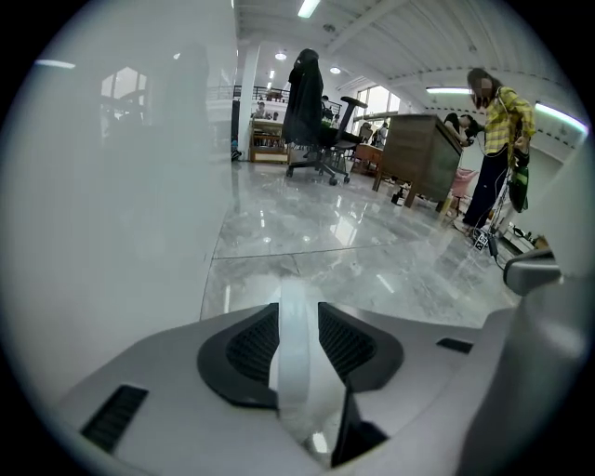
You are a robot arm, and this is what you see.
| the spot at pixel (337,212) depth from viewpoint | 55.6 cm |
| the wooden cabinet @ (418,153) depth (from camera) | 76.7 cm |
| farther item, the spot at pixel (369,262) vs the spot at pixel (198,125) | the spot at pixel (369,262) |
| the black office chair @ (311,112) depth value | 78.2 cm |
